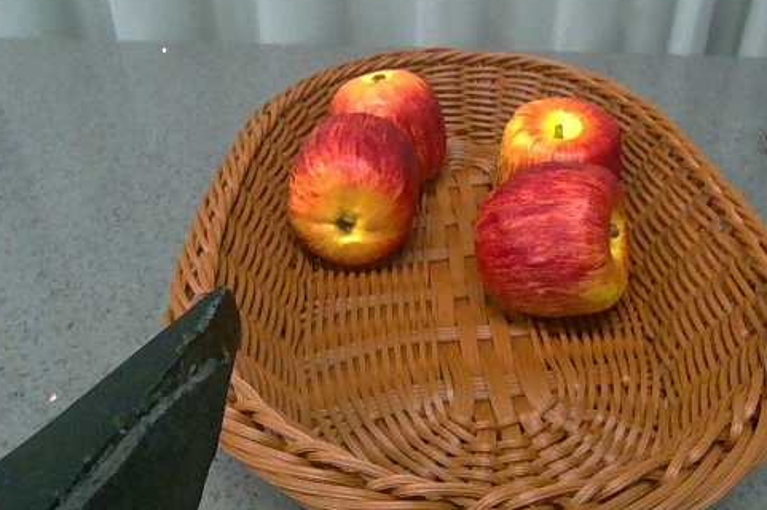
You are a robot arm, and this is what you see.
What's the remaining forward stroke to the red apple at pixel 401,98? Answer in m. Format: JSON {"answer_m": 0.248}
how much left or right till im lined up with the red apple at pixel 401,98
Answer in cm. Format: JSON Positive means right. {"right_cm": -2.9}
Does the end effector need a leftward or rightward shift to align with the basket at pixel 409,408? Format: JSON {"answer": "left"}
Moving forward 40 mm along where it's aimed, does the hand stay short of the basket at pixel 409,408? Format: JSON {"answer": true}
